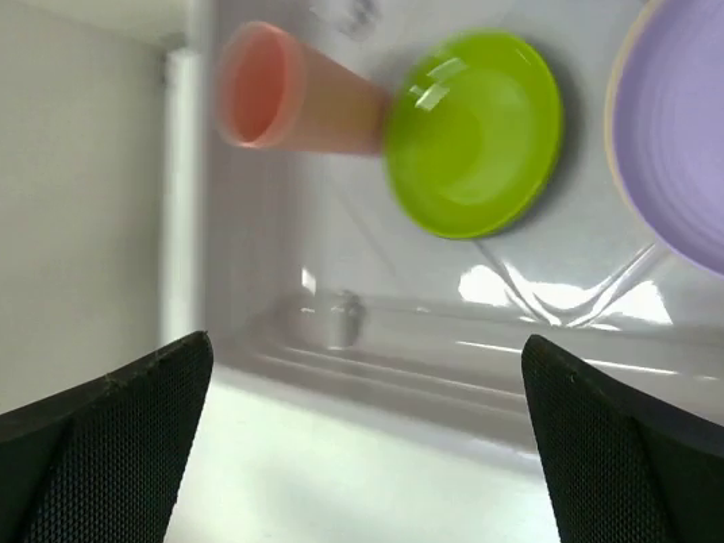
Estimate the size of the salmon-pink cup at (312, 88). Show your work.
True span ≈ 14.0 cm
Edge pixels: (217, 82), (387, 93)
Apparent span = √((387 − 217)² + (93 − 82)²) = 170 px
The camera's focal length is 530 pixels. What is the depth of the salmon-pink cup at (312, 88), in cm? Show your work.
Distance = focal length × true span ÷ apparent span = 530 × 14.0 ÷ 170 = 43.6 cm
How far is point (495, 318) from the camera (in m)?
0.40
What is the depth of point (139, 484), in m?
0.11
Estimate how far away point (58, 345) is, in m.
0.68
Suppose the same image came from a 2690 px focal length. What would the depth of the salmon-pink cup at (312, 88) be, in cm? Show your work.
Distance = focal length × true span ÷ apparent span = 2690 × 14.0 ÷ 170 = 221.5 cm
